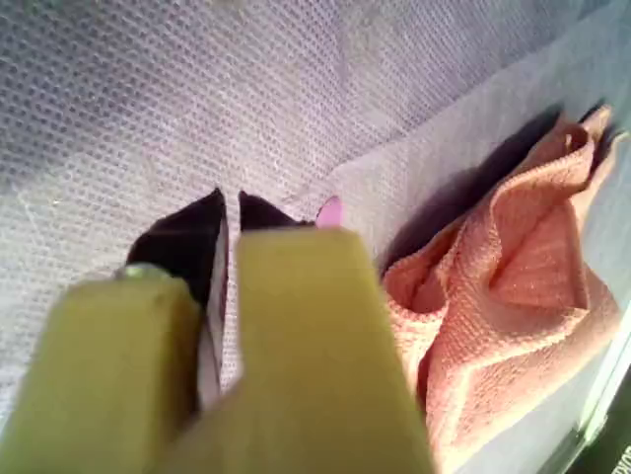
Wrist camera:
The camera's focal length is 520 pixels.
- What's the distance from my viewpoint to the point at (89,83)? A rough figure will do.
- 8 centimeters
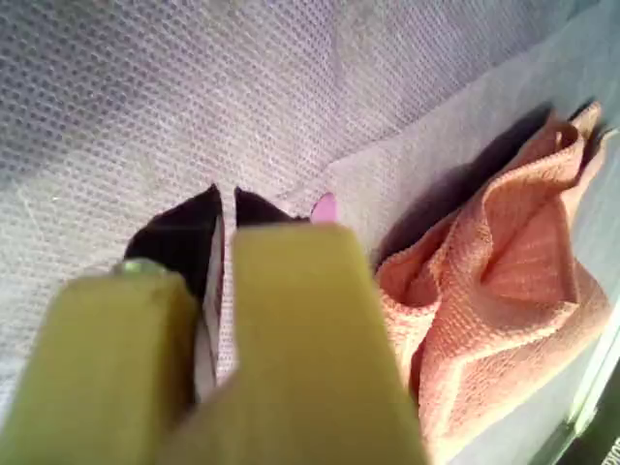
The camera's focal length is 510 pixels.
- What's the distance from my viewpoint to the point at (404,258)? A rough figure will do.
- 17 centimeters
